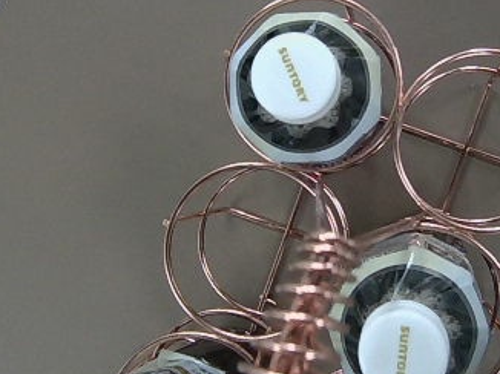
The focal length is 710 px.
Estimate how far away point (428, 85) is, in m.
0.448
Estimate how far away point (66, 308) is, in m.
0.474
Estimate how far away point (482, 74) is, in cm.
44.9
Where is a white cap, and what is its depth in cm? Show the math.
Position in the image: (405, 344)
Edges: (358, 350), (450, 350)
Apparent size = 450 − 358 = 92 px
Physical size ≈ 3.3 cm
Depth = focal length × physical size / apparent size = 710 × 3.3 / 92 = 25.5 cm
